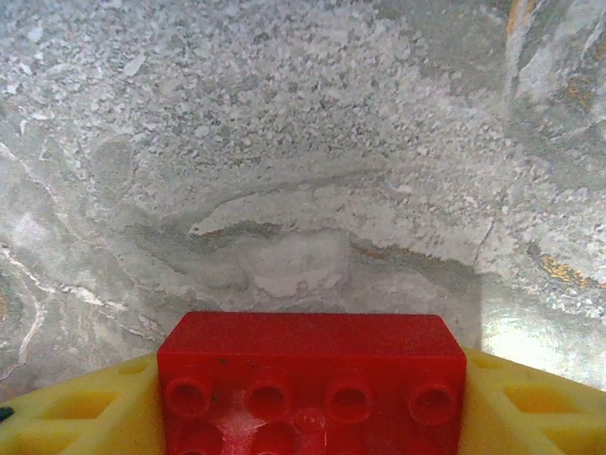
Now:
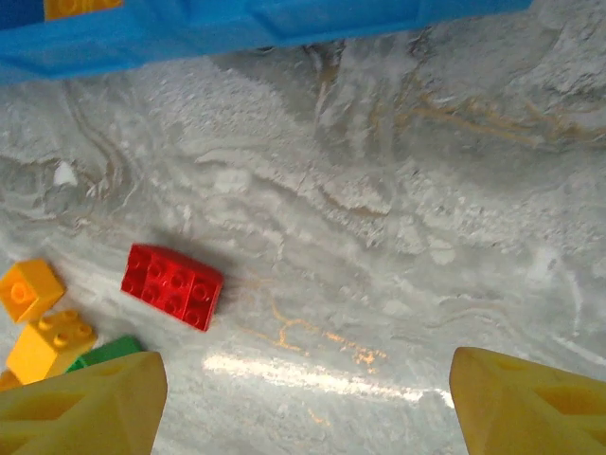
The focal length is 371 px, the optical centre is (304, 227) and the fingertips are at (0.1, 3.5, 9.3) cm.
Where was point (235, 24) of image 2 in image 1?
out of view
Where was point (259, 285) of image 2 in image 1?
out of view
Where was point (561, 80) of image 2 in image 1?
out of view
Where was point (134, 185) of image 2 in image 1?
[35, 314]
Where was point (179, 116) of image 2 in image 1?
[112, 123]
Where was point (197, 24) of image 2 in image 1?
out of view
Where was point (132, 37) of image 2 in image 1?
out of view
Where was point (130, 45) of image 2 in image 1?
out of view
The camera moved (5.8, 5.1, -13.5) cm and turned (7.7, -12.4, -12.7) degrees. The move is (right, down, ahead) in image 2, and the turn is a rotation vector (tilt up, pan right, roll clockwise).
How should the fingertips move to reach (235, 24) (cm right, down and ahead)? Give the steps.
Match in image 1: out of view, so can't triangulate
Depth by eye ≈ 16.1 cm
Right of the camera = (x - centre x) · depth / focal length = (235 - 304) · 16.1 / 371 = -3.0 cm
Down from the camera = (y - centre y) · depth / focal length = (24 - 227) · 16.1 / 371 = -8.8 cm
From the fingertips = (right, down, depth) - fingertips = (-3.0, -8.8, 16.1) - (0.1, 3.5, 9.3) = (-3.1, -12.3, 6.8) cm
Is that point where the fingertips would close? no
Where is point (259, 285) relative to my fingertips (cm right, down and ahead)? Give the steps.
Match in image 1: out of view, so can't triangulate
Depth by eye ≈ 22.0 cm
Right of the camera = (x - centre x) · depth / focal length = (259 - 304) · 22.0 / 371 = -2.7 cm
Down from the camera = (y - centre y) · depth / focal length = (285 - 227) · 22.0 / 371 = 3.4 cm
From the fingertips = (right, down, depth) - fingertips = (-2.7, 3.4, 22.0) - (0.1, 3.5, 9.3) = (-2.8, -0.1, 12.7) cm
Is that point where the fingertips would close? no
